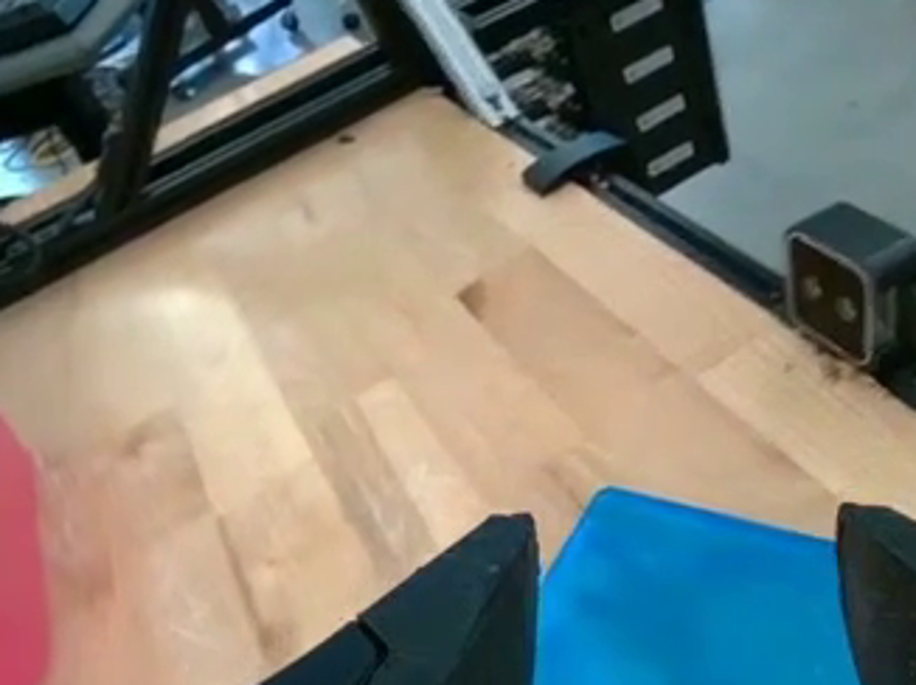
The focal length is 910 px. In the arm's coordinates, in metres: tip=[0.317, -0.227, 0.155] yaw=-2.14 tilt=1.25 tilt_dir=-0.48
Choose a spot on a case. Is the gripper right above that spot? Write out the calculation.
Case: pixel (709, 672)
Where the gripper would land: below the image
Offset right in the image ≈ -0.014 m
Offset up in the image ≈ 0.073 m
Image right, in the arm's axes = (cos(yaw), sin(yaw)) = (cos(-2.14), sin(-2.14)) = (-0.539, -0.842)
Image up, in the arm's axes = (-sin(yaw), cos(yaw)) = (0.842, -0.539)
Move = offset right × image right + offset up × image up = -0.014 × (-0.539, -0.842) + 0.073 × (0.842, -0.539) = (0.069, -0.028) m
Goal = tip + move = (0.317, -0.227) + (0.069, -0.028) = (0.386, -0.255) m
Distance to move = √(0.069² + (-0.028)²) = 0.074 m
Lined up (within 0.02 m)? 0.074 ≥ 0.02, so no
